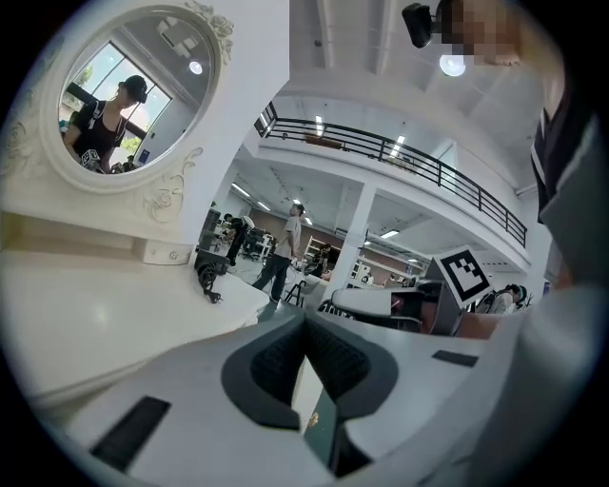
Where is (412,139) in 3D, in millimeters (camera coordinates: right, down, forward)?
(3489, -3279, 3296)

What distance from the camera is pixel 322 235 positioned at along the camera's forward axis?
4907 mm

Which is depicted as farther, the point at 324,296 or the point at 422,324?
the point at 324,296

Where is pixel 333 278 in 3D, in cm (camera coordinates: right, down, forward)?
(47.5, 55.6, 214.1)

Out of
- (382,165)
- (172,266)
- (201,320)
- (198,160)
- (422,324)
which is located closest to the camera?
(422,324)

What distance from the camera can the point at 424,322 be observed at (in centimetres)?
10.7

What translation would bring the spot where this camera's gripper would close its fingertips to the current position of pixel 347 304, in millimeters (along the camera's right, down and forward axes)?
(46, 22, 50)

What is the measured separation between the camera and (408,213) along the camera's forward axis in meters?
2.844

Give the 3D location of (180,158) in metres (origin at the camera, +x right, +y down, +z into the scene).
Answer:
(-0.406, -0.280, 0.349)

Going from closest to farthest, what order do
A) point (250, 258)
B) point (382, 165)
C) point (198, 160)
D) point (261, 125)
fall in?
point (198, 160)
point (382, 165)
point (261, 125)
point (250, 258)

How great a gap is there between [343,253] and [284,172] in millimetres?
2396

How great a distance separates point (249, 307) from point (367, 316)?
1.096ft

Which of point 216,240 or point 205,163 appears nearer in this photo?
point 205,163

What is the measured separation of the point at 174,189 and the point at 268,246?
4304 mm

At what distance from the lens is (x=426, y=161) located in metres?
2.329

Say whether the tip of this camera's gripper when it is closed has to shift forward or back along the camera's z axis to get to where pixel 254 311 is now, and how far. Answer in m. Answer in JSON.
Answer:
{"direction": "forward", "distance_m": 0.263}

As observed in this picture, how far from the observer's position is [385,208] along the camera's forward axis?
3129 mm

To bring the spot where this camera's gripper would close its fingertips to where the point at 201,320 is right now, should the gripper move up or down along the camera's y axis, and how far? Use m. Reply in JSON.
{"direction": "down", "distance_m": 0.106}

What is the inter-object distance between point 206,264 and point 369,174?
8.499 feet

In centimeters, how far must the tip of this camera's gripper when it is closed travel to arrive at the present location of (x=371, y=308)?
7.9

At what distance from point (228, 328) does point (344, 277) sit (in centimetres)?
204.6

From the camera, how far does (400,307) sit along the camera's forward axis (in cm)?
13.0

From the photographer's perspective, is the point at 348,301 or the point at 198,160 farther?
the point at 198,160

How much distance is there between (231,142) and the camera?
55.3 centimetres

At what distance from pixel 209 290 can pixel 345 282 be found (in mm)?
2081

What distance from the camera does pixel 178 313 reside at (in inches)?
8.48

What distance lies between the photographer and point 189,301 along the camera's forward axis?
10.60 inches
